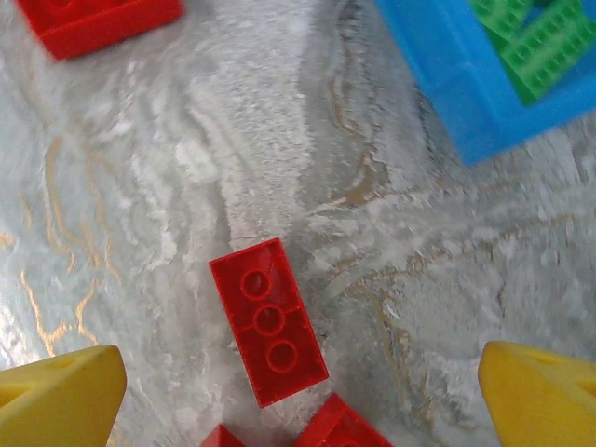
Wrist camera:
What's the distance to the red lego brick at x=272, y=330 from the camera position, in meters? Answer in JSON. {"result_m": 0.155}
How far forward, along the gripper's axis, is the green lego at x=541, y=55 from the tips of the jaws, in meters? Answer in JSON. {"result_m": 0.148}
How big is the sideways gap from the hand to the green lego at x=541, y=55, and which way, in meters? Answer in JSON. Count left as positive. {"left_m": -0.132}
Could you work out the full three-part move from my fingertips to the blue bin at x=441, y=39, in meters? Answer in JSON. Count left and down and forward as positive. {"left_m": -0.062, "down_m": -0.078, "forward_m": 0.107}
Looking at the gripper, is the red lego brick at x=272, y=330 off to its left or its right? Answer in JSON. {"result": "left"}
